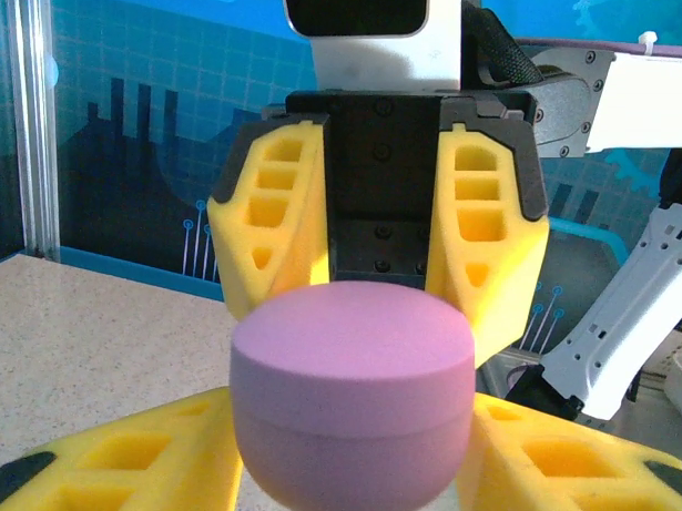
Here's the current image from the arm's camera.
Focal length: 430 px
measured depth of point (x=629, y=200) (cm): 64.9
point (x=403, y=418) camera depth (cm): 6.2
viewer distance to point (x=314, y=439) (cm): 6.2
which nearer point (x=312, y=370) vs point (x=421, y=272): point (x=312, y=370)
